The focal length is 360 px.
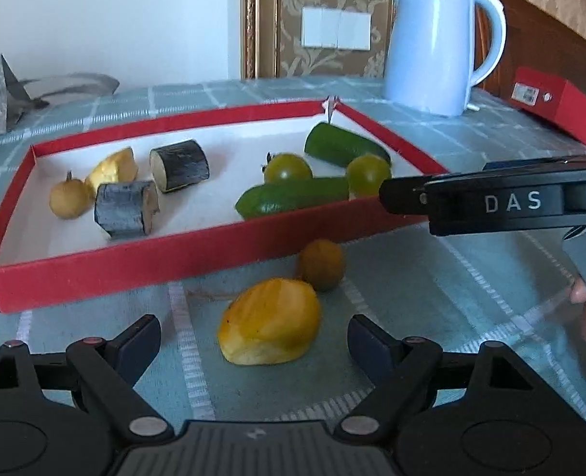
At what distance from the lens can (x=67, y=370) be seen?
81 millimetres

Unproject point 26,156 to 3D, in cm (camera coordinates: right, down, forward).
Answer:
(-22.8, -7.1, 24.4)

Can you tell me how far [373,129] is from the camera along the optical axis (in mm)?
332

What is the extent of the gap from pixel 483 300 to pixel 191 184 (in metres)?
0.224

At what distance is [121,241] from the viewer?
20.8 centimetres

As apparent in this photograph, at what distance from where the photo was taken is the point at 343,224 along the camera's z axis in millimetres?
217

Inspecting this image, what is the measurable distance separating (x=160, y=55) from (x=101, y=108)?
295 millimetres

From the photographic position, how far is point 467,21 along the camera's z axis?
1.514 ft

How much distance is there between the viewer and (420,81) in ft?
1.699

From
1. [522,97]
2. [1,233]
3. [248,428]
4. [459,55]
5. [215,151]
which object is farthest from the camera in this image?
[522,97]

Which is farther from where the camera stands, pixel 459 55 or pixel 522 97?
pixel 522 97

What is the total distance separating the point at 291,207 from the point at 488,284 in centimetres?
13.8

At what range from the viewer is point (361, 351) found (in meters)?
0.126

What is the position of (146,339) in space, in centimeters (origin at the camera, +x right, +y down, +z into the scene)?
(-5.1, 3.7, 11.8)

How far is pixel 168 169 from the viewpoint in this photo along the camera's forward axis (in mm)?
244

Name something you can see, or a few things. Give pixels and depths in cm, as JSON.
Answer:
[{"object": "small brown fruit", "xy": [321, 264], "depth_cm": 18.5}, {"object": "checked tablecloth", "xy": [428, 279], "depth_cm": 20.9}, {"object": "red tray", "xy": [124, 265], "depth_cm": 16.9}]

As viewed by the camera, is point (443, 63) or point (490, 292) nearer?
point (490, 292)

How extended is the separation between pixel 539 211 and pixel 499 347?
4.7 cm
